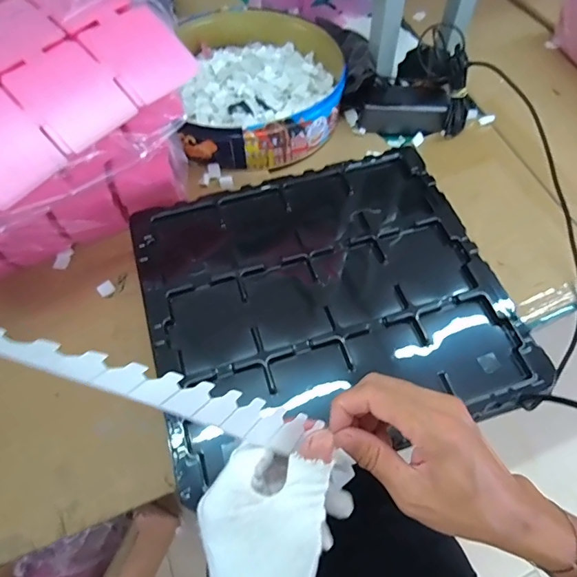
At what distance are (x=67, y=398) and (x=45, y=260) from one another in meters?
0.197

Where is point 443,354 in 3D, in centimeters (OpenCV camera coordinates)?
(15.6, 6.6, 44.0)

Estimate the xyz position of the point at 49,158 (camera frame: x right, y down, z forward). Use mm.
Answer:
(-216, -118, 394)

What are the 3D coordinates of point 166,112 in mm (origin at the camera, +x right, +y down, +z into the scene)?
(-142, -204, 504)

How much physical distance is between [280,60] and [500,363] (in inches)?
23.32

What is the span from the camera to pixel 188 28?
0.711 metres

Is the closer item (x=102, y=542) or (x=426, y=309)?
(x=426, y=309)

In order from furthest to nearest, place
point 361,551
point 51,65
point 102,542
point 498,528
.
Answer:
point 102,542 → point 361,551 → point 51,65 → point 498,528

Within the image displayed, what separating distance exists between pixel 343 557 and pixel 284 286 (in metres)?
0.339

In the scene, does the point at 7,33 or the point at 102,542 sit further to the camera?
the point at 102,542

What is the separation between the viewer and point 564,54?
736mm

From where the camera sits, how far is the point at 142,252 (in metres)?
0.500

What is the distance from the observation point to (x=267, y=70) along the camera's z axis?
0.699 metres

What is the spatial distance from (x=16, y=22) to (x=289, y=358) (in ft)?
1.411

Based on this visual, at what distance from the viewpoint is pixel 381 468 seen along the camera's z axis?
28.8cm

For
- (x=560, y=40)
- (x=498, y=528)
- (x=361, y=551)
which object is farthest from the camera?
(x=560, y=40)

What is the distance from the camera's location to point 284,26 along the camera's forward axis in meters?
0.717

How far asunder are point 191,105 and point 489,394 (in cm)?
57.3

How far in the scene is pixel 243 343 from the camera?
45.1 cm

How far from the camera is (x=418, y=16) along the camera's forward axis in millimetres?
806

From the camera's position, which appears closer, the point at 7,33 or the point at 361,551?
the point at 7,33

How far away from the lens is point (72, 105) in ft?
1.313

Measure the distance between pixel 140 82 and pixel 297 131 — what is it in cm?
24.5
